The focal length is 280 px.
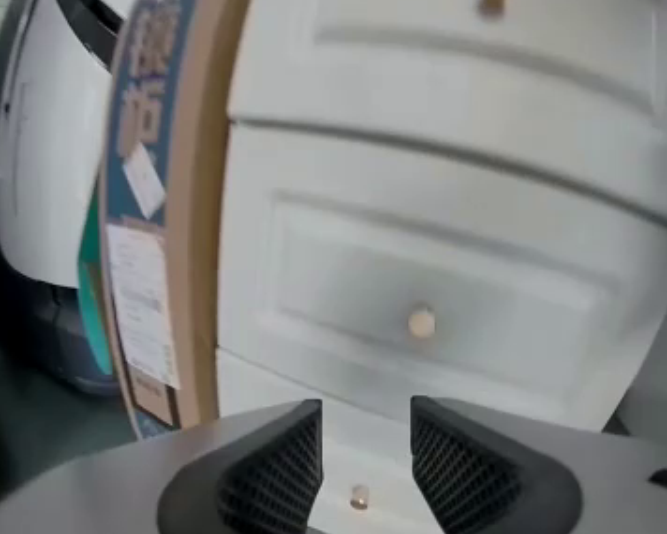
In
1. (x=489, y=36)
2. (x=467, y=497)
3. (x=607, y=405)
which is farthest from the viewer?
(x=607, y=405)

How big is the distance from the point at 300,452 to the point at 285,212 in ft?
0.59

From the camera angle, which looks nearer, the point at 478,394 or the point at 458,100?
the point at 458,100

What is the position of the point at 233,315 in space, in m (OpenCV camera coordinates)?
(-0.099, 0.048, 0.274)

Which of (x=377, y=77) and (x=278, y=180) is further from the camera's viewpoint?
(x=278, y=180)

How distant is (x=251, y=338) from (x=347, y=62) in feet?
0.82

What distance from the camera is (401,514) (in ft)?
0.91

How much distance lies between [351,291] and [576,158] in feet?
0.61

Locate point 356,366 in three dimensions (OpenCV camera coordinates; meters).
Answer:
(0.019, 0.087, 0.237)

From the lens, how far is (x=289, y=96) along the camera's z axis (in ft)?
0.63

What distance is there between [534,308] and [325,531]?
44.7 centimetres

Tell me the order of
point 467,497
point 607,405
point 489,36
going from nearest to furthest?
point 467,497 → point 489,36 → point 607,405

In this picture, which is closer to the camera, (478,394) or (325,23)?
(325,23)

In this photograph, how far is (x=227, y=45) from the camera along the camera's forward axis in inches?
8.10

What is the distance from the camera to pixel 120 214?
273 mm

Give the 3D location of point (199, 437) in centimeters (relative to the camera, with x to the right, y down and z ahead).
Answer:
(-3.8, 4.6, 6.8)

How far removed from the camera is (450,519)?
2.64 inches

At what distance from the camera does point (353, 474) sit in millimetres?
282

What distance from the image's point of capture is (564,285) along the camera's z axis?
163 mm

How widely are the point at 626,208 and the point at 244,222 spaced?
29.8 cm

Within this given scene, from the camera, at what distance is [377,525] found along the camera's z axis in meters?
0.30

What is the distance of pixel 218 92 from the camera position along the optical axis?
220mm

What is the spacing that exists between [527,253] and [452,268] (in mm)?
54
